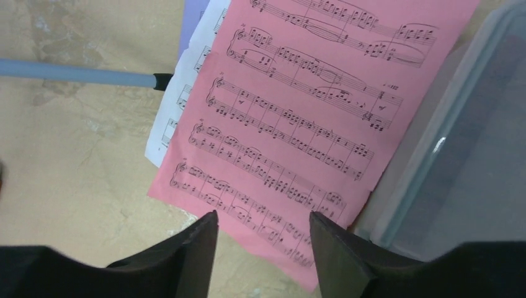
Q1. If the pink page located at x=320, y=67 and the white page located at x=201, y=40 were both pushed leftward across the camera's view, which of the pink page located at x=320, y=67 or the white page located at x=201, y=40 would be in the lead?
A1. the white page

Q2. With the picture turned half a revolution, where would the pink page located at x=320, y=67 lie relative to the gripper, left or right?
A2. left

